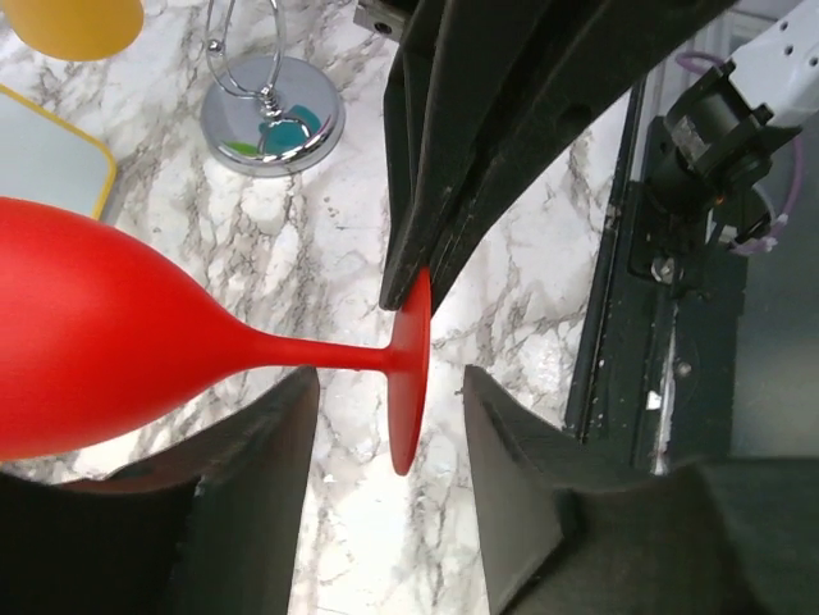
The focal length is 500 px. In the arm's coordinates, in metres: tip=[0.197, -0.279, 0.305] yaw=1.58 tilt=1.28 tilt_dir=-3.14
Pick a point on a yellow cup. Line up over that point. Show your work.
Yellow cup: pixel (81, 31)
Going straight down, the gripper lands at: (391, 387)
Error right in the picture ≈ -0.208 m
Error up in the picture ≈ 0.256 m
Picture right, in the arm's axes = (cos(yaw), sin(yaw)) = (cos(1.58), sin(1.58)) = (-0.009, 1.000)
Picture up, in the arm's axes = (-sin(yaw), cos(yaw)) = (-1.000, -0.009)
Move = error right · picture right + error up · picture up = -0.208 · (-0.009, 1.000) + 0.256 · (-1.000, -0.009) = (-0.254, -0.210) m
New position = tip + move = (0.197, -0.279) + (-0.254, -0.210) = (-0.057, -0.489) m
Length of the move = √((-0.254)² + (-0.210)²) = 0.330 m
Lined up already (within 0.02 m)? 0.330 ≥ 0.02, so no
